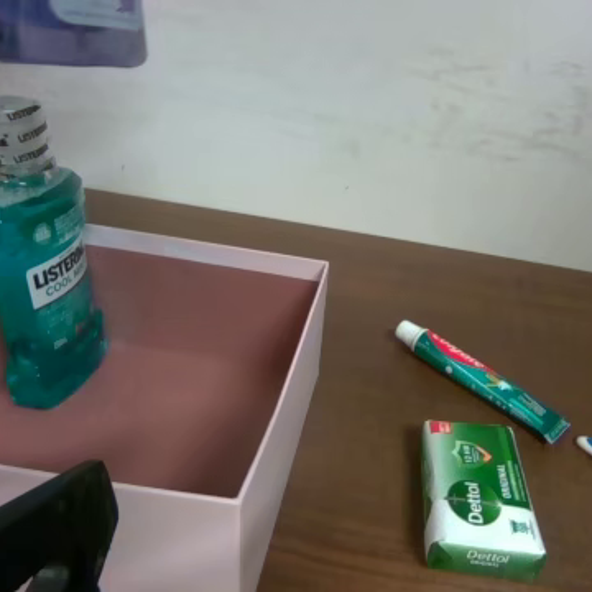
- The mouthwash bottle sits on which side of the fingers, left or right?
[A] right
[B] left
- B
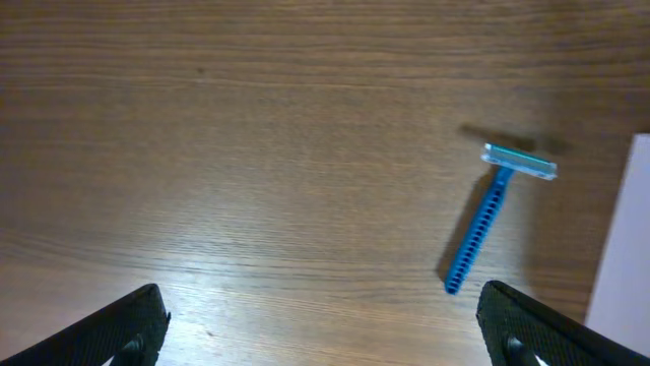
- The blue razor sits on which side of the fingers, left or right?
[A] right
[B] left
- A
